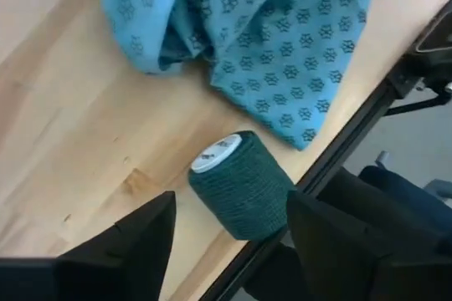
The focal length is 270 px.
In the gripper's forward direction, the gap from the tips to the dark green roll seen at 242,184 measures 1.3 in.
